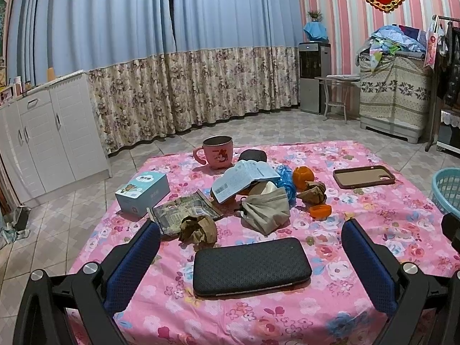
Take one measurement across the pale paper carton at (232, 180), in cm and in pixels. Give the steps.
True size ~ 13.2 cm
Endpoints: (210, 189), (270, 165)
Size in the image = sqrt((270 - 210)**2 + (189 - 165)**2) = 65 px
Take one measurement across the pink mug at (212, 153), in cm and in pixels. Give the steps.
True size ~ 9.4 cm
Endpoints: (212, 136), (212, 170)
Size in the image = 170 - 136 = 34 px
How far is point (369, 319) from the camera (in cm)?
18.0
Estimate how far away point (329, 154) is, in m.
0.595
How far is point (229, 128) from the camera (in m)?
2.576
